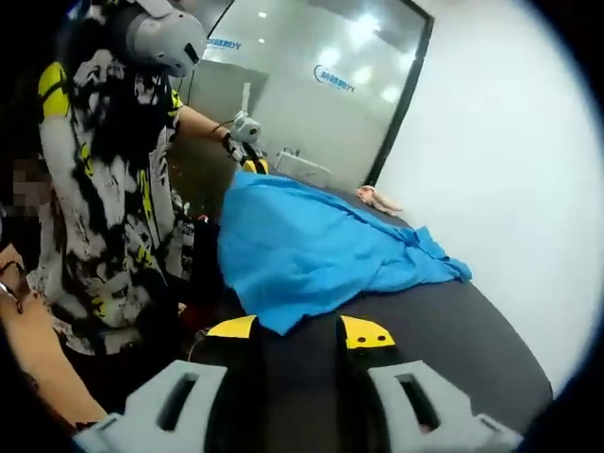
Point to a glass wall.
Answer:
[302, 103]

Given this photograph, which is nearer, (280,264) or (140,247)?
(280,264)

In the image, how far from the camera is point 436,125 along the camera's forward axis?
0.698 metres

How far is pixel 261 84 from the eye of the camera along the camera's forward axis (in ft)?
2.637

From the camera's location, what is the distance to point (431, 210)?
0.692 meters

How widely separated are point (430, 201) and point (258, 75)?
1.007 meters

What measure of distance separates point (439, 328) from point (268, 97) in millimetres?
1081

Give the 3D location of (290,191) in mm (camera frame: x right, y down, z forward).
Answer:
(-23, -75, 415)

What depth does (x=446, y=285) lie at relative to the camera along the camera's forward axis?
0.329 meters

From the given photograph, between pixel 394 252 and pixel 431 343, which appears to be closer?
pixel 431 343

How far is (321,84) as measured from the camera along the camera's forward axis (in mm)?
839

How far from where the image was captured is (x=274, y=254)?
20.3 cm

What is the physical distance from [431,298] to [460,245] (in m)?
0.447

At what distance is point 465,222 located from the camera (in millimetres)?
525

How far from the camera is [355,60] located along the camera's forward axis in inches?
30.69

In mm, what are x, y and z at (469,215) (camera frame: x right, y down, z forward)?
(590, -38, 512)

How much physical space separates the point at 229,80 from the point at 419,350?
116.6 centimetres

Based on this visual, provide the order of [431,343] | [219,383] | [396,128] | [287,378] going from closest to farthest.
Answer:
[219,383]
[287,378]
[431,343]
[396,128]
